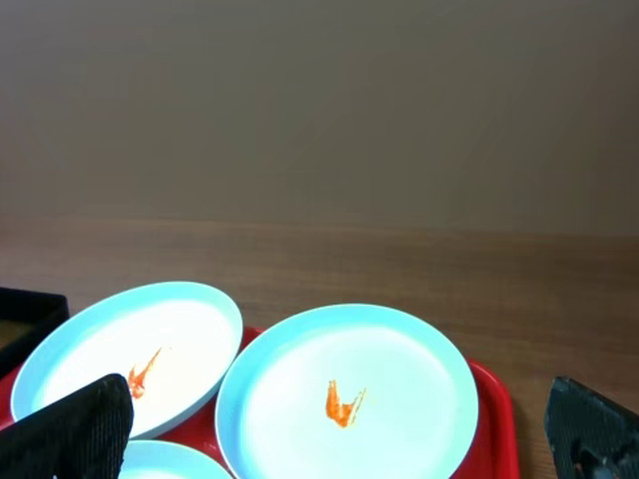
Which has more distance from the camera: the spot at pixel (x=123, y=37) or the spot at pixel (x=151, y=421)? Return JSON.
Answer:
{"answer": "spot at pixel (x=123, y=37)"}
What's the distance from my viewpoint to the spot at pixel (x=125, y=44) (centimeters)? Return JSON.
Answer:
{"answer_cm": 62.7}
Which is at a greater distance from the camera, the spot at pixel (x=276, y=398) or the spot at pixel (x=225, y=99)? Return JSON.
Answer:
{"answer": "spot at pixel (x=225, y=99)"}
